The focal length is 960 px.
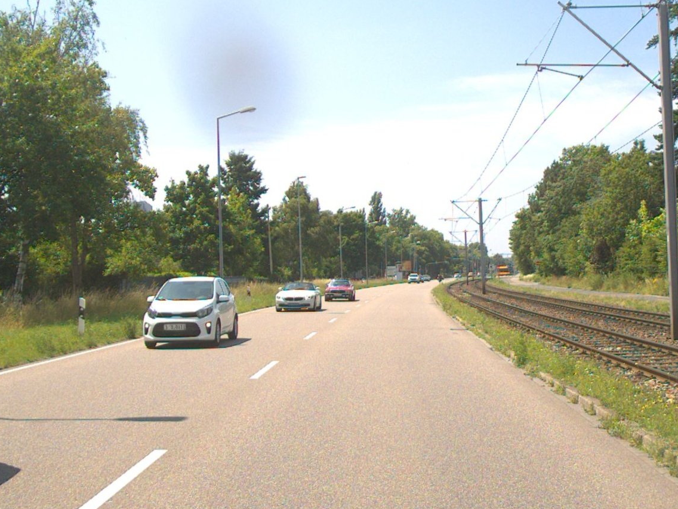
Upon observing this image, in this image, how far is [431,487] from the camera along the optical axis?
270 inches

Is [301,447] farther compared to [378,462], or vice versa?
[301,447]

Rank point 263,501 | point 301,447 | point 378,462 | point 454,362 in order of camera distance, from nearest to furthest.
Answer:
point 263,501 < point 378,462 < point 301,447 < point 454,362

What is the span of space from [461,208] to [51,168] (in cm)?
4603

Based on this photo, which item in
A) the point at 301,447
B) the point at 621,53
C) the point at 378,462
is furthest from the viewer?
the point at 621,53

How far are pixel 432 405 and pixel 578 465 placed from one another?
11.6 ft

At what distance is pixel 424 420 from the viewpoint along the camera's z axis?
392 inches

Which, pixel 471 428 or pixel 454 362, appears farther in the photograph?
pixel 454 362

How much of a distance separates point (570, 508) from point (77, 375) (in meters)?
10.4

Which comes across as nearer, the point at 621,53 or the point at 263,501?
the point at 263,501

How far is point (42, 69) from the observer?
36.7 metres

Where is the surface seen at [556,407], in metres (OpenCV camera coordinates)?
(2.48, 1.66, 10.80)

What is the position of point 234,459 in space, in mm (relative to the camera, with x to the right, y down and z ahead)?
(-853, 1605, 7966)

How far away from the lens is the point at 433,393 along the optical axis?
12241 mm

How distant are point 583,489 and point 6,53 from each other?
31.5 m

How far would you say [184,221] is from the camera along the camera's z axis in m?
75.1

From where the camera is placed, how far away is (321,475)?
290 inches

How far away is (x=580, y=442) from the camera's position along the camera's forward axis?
8.49 m

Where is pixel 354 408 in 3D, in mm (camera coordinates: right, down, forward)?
(177, 1678, 10995)

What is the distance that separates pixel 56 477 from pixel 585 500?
3.92 metres

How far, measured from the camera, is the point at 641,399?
10.8 meters

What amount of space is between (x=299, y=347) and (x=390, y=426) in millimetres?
10433

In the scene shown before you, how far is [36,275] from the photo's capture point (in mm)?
50299
